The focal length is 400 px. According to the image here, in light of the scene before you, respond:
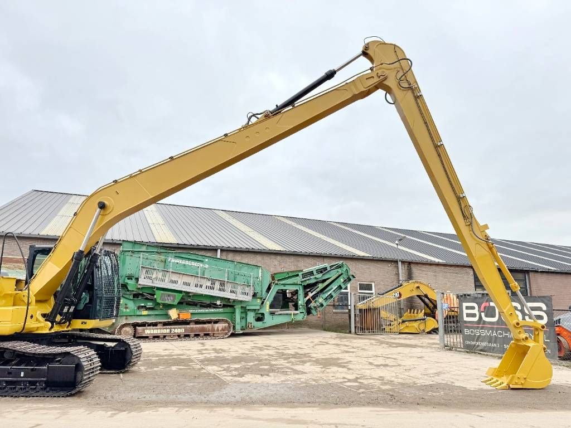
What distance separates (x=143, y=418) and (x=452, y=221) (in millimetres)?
5772

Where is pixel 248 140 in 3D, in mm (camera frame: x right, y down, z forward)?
(-651, -1287, 7109)

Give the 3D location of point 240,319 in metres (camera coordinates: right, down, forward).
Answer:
(-1.68, 3.95, 15.12)

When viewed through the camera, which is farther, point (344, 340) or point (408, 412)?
point (344, 340)

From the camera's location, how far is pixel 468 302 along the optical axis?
1163cm

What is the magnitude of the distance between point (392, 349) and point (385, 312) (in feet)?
18.6

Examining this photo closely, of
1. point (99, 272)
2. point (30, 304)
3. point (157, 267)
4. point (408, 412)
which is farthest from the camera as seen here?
point (157, 267)

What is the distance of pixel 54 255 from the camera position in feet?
21.5

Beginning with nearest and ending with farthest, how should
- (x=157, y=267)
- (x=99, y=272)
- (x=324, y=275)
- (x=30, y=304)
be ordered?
1. (x=30, y=304)
2. (x=99, y=272)
3. (x=157, y=267)
4. (x=324, y=275)

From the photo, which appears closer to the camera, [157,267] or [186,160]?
[186,160]

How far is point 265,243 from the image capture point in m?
20.2

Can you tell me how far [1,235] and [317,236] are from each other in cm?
1540

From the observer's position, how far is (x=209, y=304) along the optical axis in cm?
1477

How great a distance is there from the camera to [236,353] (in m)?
10.8

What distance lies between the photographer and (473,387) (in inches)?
273

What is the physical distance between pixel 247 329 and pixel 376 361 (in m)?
6.74

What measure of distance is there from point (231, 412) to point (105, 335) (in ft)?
14.5

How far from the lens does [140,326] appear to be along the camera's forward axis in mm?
13758

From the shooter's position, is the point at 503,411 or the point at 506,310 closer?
the point at 503,411

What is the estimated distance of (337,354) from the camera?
35.5 feet

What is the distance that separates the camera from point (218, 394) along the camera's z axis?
6.14 m

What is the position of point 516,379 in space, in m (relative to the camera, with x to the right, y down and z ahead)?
(3.74, 2.68, 6.57)

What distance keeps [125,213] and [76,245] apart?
0.90m
